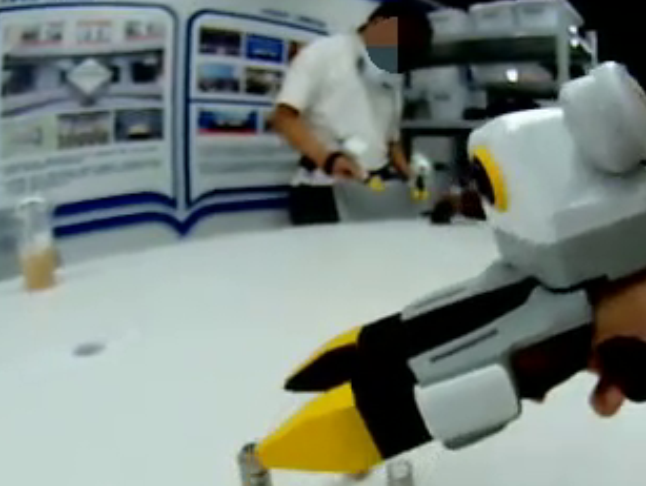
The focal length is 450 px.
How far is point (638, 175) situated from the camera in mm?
129

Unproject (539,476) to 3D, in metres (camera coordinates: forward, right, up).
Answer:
(0.239, 0.145, -0.146)

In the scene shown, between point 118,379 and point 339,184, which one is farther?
point 339,184

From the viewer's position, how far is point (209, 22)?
2240mm

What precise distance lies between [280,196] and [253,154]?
33.0cm

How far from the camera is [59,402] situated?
32.8cm

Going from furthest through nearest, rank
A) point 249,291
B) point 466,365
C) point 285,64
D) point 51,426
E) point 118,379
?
1. point 285,64
2. point 249,291
3. point 118,379
4. point 51,426
5. point 466,365

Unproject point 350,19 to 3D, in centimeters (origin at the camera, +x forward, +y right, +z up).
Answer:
(289.5, 18.1, 160.6)

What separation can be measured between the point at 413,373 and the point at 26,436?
31.4 centimetres

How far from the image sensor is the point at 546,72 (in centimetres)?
344.7

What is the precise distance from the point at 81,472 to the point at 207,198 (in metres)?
2.28

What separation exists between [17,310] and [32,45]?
173.0 centimetres

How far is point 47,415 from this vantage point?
1.007 ft

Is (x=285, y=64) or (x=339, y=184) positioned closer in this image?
(x=339, y=184)

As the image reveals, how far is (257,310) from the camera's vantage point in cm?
57.5

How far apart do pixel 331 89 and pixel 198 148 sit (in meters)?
1.06

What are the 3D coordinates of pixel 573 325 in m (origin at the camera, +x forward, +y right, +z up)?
(0.128, 0.082, -0.023)

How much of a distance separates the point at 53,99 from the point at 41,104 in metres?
0.07

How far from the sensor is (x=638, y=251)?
127 mm

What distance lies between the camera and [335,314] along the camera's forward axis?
56.2 cm

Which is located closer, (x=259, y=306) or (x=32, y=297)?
(x=259, y=306)

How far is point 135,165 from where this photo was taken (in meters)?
2.12

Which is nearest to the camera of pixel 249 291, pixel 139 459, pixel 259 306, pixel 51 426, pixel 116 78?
pixel 139 459
